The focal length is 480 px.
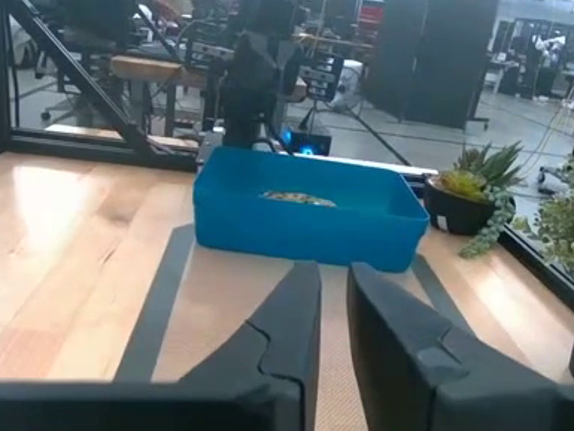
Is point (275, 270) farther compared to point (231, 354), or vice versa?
point (275, 270)

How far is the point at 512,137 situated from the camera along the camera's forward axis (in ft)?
13.903

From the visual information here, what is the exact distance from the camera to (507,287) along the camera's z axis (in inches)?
21.29

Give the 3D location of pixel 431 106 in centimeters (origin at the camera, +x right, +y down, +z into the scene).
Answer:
(129.5, -97.8, 429.0)

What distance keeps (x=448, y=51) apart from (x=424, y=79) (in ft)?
1.003

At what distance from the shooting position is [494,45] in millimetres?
4110

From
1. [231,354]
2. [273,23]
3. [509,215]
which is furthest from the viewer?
[509,215]

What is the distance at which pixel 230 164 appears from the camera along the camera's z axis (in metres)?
0.661

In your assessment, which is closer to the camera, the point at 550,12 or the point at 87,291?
the point at 87,291

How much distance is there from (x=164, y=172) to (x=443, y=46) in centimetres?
401.8

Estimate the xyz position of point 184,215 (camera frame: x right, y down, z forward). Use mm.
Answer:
(-127, 0, 594)

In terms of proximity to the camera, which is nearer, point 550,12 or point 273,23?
point 273,23

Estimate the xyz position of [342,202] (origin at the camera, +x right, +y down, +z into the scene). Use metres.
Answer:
(0.077, -0.019, 0.676)

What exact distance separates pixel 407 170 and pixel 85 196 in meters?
0.554

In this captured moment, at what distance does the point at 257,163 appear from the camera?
0.665 meters

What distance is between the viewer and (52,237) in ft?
1.626

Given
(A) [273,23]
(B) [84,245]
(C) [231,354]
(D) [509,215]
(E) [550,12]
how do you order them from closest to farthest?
(C) [231,354]
(B) [84,245]
(A) [273,23]
(D) [509,215]
(E) [550,12]

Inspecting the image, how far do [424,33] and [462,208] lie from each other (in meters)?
3.964

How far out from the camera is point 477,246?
61.5cm

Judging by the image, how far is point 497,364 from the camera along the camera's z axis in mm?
64

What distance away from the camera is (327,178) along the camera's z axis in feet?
2.195

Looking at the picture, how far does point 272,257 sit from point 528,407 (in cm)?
48.2

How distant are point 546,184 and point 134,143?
13.576ft
